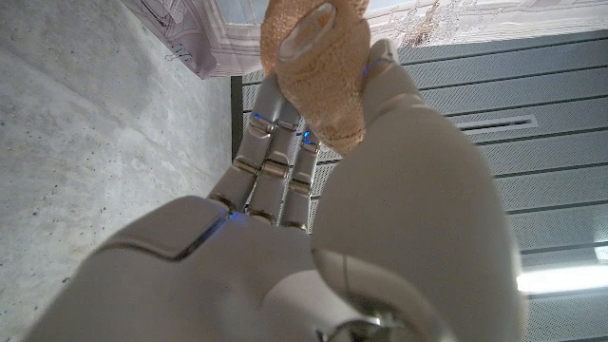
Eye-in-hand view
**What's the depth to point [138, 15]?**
54.4 centimetres

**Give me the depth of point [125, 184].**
56.4 centimetres

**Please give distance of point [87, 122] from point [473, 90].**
185.7 centimetres

